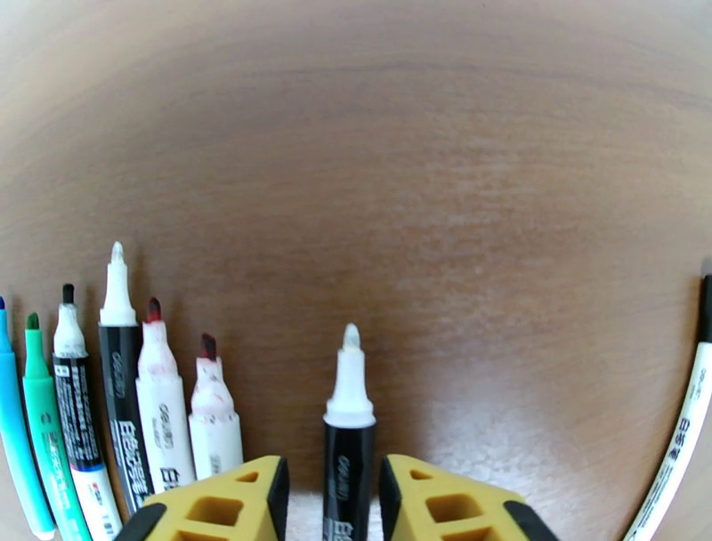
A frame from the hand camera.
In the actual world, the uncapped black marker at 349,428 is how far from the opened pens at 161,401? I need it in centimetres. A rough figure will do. About 6 cm, straight-line.
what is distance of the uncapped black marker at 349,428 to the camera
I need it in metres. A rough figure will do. Around 0.10 m.
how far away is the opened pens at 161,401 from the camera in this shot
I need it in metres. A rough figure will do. That's 0.10 m.
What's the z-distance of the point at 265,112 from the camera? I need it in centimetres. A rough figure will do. It's 12 cm away.
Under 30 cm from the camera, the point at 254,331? Yes
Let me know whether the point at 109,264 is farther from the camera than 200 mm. No
